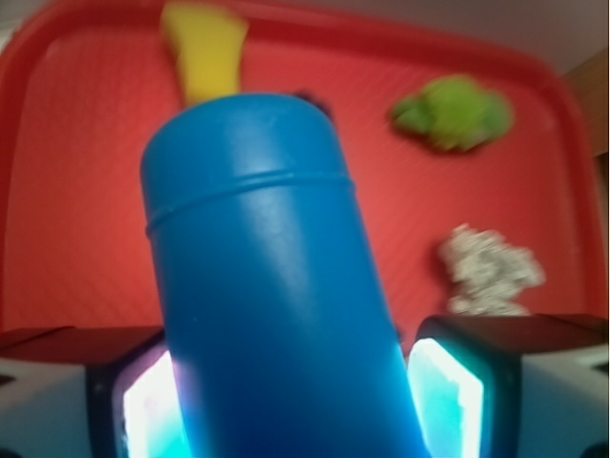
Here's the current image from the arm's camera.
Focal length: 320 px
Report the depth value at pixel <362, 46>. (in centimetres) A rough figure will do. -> 21
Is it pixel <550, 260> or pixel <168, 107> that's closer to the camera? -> pixel <168, 107>
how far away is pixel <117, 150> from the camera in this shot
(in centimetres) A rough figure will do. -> 17
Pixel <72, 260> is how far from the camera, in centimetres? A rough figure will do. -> 16
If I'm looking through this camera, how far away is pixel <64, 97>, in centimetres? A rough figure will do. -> 17
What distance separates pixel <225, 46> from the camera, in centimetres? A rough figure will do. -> 16
